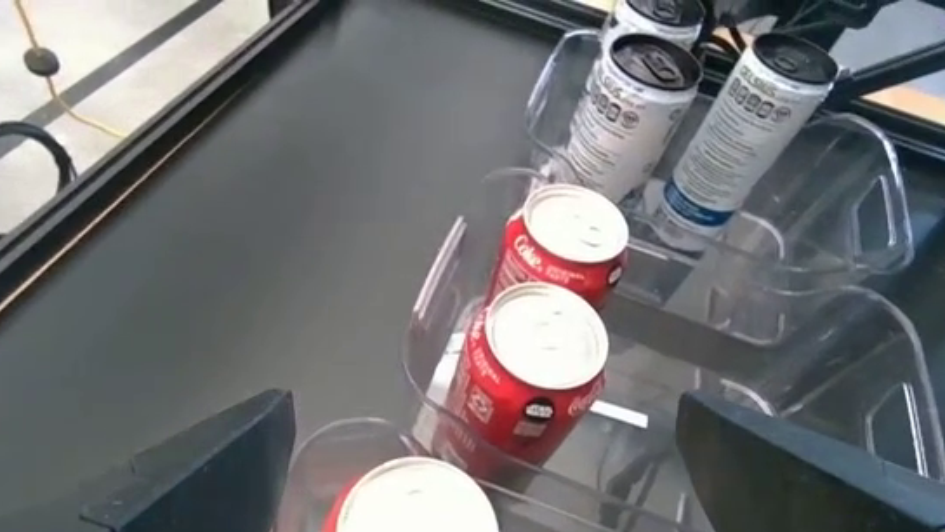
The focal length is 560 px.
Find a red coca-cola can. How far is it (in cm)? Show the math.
Pixel: (565, 242)
Opposite edges: (504, 234), (623, 256)
Apparent span = sqrt((623 - 504)^2 + (256 - 234)^2) = 121 px
Real span ≈ 6.0 cm
Depth = focal length * real span / apparent span = 560 * 6.0 / 121 = 27.8 cm
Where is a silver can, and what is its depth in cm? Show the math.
Pixel: (645, 75)
Opposite edges: (588, 91), (669, 137)
Apparent span = sqrt((669 - 588)^2 + (137 - 91)^2) = 93 px
Real span ≈ 5.6 cm
Depth = focal length * real span / apparent span = 560 * 5.6 / 93 = 33.7 cm
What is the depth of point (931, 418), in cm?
27.5
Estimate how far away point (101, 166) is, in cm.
41.2
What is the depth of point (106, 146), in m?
1.563
